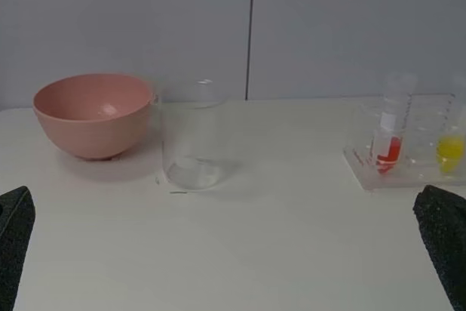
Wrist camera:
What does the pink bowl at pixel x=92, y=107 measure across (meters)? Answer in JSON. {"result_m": 0.128}
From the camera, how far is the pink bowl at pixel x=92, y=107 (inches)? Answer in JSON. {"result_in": 26.0}
